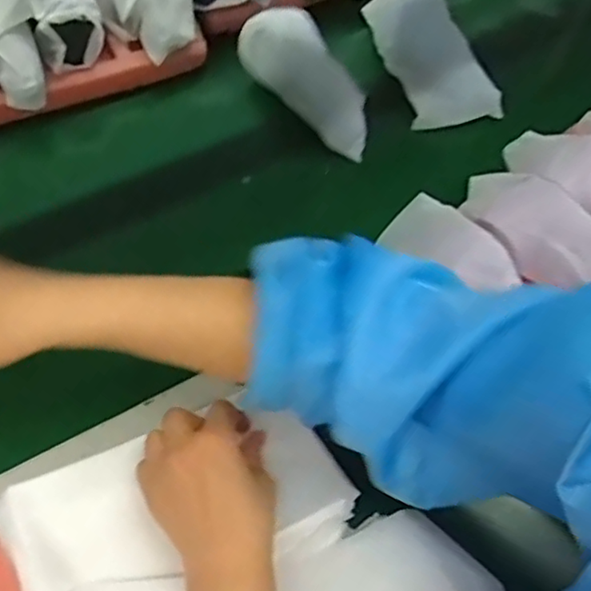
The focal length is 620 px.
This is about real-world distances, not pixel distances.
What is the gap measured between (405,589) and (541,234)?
0.30 m

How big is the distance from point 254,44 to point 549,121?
2.475 feet

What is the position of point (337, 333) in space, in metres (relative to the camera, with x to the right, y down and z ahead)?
(0.020, 0.023, 0.352)

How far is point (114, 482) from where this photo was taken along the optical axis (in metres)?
0.42

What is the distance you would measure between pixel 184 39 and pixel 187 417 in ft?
1.45

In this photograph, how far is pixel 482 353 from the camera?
33.0 centimetres

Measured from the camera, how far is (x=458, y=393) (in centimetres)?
34.3

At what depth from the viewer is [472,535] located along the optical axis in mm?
561

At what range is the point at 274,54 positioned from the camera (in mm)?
689

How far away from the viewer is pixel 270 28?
682 millimetres

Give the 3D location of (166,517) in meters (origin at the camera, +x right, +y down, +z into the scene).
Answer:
(-0.081, 0.141, 0.368)

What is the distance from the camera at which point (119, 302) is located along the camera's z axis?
34.6cm

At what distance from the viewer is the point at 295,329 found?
355mm

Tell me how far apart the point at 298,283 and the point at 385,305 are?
4.8 centimetres

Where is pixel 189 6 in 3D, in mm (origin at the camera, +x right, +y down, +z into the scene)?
(-121, -306, 696)

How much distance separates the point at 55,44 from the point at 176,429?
44.7cm

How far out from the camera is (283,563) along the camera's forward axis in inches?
16.66

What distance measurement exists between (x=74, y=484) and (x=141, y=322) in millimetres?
150
